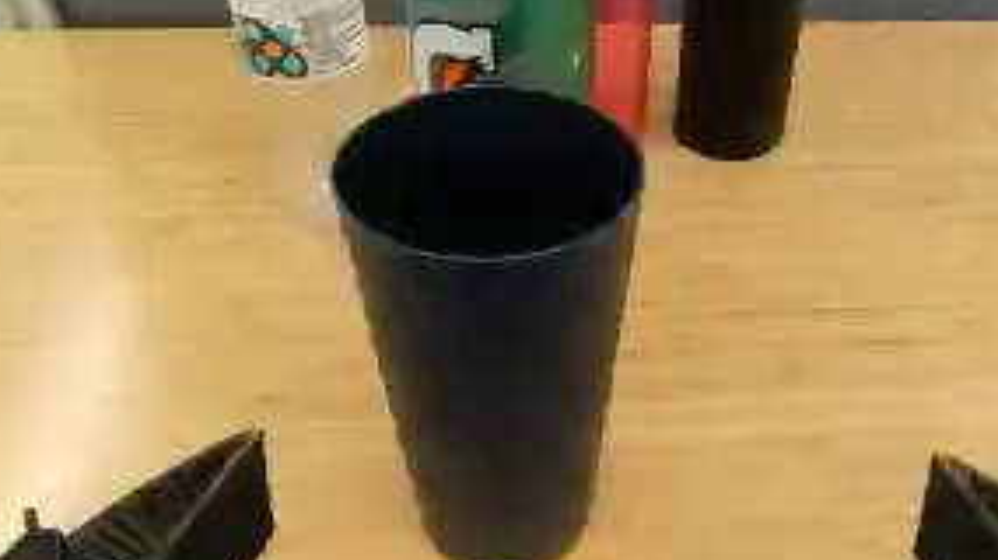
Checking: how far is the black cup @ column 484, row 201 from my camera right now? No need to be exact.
~29 cm

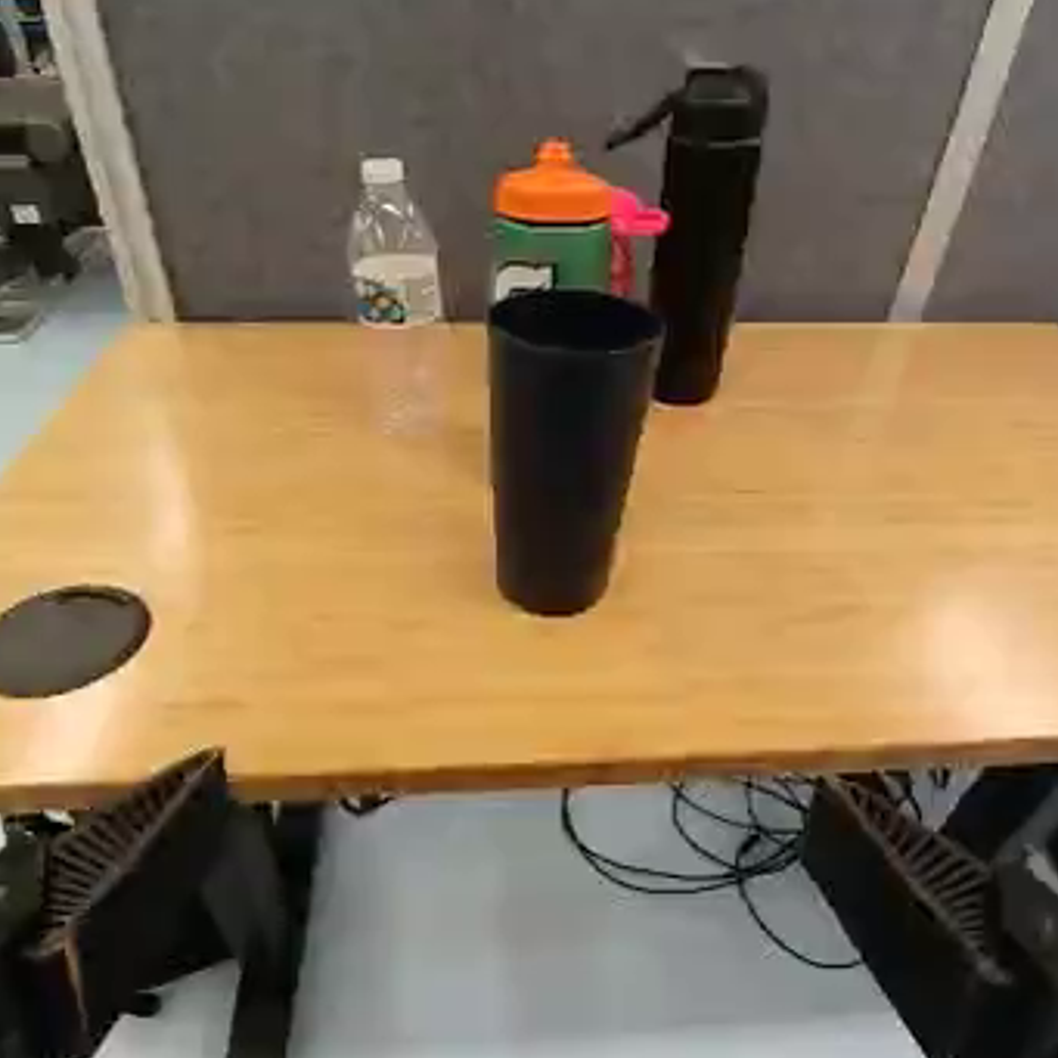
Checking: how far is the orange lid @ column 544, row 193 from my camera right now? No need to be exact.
~42 cm

